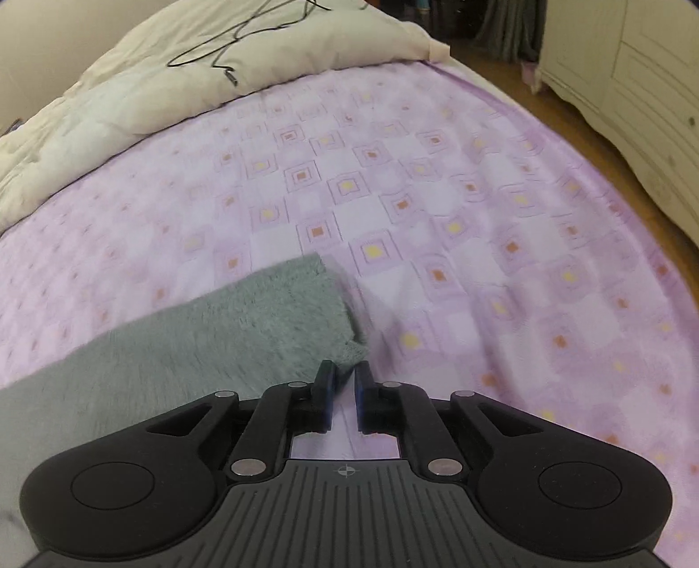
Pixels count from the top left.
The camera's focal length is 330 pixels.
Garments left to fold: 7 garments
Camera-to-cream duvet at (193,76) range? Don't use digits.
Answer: Three hundred ninety millimetres.
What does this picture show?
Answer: A black two-fingered gripper is over a grey-green cloth on a lavender sheet patterned with squares, with a cream cover bunched up behind it.
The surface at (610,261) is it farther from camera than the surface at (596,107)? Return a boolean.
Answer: False
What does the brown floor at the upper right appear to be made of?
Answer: Wood
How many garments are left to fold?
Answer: 7 garments
